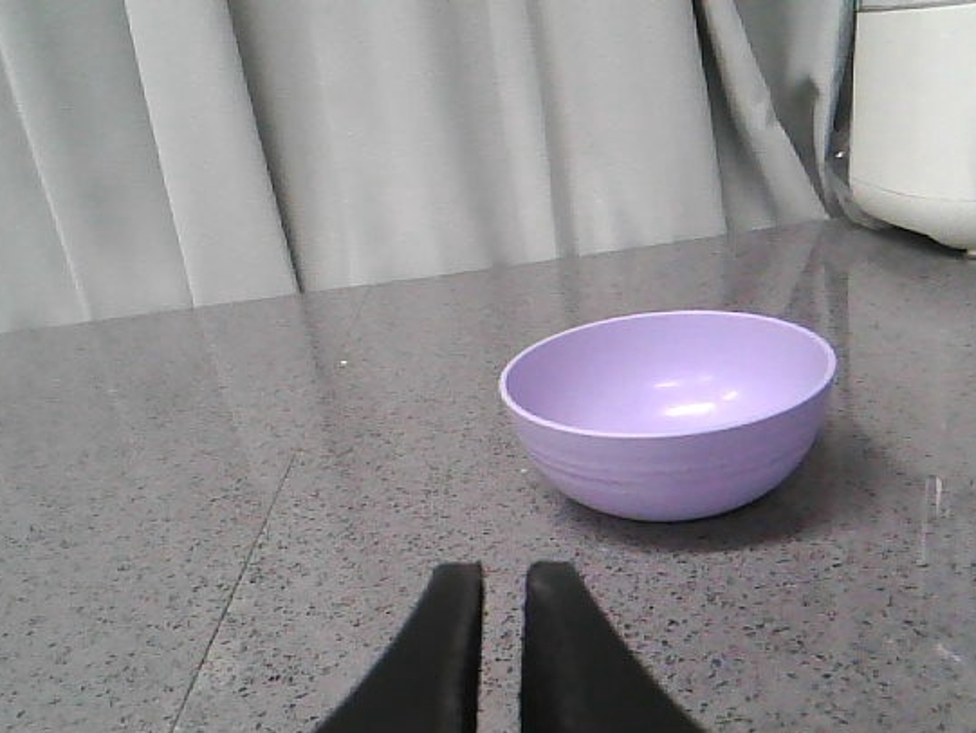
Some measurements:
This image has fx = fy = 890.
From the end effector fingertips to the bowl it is 302 millimeters.
